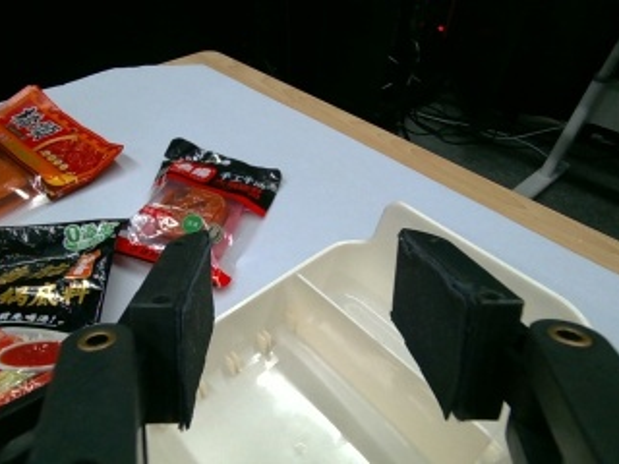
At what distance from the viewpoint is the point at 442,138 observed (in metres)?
1.84

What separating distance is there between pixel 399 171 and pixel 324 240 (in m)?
0.14

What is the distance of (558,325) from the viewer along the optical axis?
70 millimetres

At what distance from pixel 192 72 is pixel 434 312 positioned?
59.1 cm

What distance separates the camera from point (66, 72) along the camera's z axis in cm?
116.8

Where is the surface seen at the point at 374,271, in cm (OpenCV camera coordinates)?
(4.3, 2.7, 29.4)

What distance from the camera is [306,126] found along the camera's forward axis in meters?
0.50

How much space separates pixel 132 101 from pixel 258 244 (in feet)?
0.98

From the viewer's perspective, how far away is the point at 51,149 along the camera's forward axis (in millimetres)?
404

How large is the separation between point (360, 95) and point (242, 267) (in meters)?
1.52

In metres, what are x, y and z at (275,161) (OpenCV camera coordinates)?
(-0.036, -0.074, 0.439)

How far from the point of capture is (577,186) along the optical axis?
1.67m

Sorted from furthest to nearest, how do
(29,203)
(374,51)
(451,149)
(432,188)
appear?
(451,149), (374,51), (432,188), (29,203)

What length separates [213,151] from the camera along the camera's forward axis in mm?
443

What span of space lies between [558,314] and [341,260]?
0.410ft

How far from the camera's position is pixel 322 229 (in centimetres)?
37.0

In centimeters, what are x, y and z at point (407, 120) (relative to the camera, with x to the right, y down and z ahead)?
(43.0, -49.6, 192.3)

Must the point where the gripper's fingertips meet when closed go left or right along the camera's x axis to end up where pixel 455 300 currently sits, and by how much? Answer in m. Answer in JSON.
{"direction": "right", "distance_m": 0.028}

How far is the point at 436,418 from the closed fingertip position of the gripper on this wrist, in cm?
14.8

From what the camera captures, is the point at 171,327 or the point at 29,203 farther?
the point at 29,203

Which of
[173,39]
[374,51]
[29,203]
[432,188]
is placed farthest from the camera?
[374,51]

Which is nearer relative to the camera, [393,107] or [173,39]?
[173,39]

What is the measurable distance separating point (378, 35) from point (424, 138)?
0.48 meters

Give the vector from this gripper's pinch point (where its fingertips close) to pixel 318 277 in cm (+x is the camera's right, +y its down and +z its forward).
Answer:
(0.8, 2.4, 16.9)

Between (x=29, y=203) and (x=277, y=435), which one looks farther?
(x=29, y=203)

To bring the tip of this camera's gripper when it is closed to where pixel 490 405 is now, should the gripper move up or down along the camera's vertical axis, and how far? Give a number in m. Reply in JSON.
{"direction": "down", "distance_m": 0.024}

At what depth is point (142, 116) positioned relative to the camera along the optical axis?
48.5 cm
